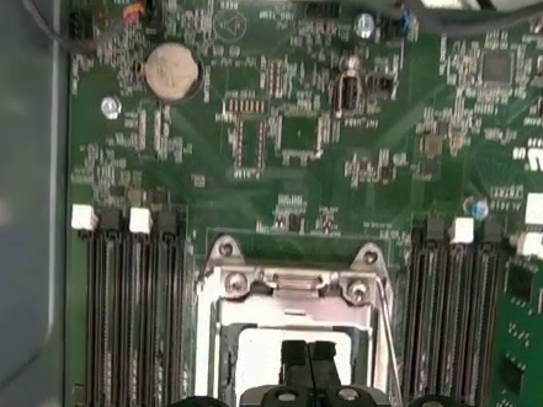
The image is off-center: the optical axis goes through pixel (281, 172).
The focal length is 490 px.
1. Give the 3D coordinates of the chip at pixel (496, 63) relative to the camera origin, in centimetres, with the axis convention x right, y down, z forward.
(8.2, -4.2, 18.5)
